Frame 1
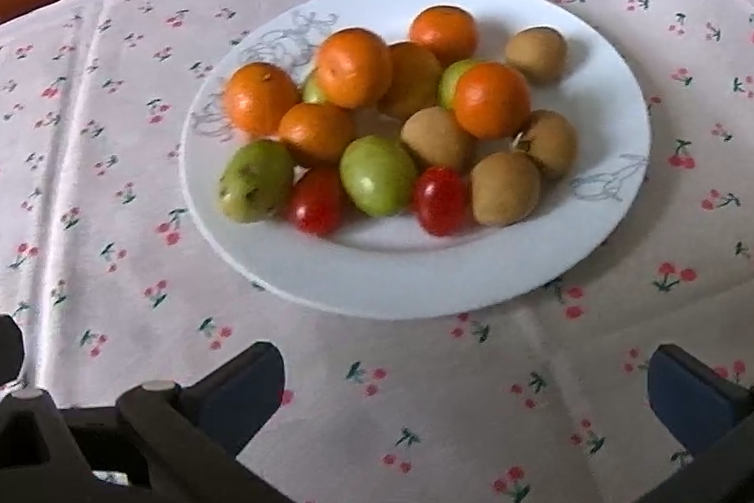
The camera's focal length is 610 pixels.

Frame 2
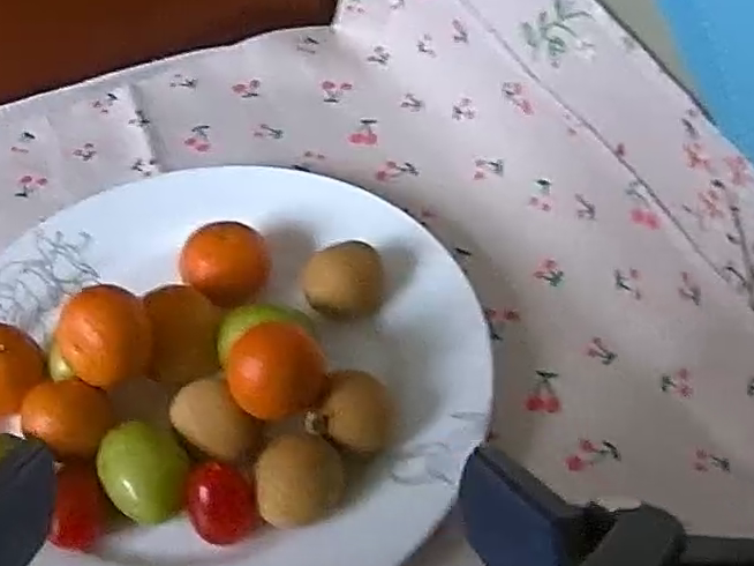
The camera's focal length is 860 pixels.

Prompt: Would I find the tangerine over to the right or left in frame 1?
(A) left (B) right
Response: (B) right

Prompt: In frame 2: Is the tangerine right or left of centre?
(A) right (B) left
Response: (B) left

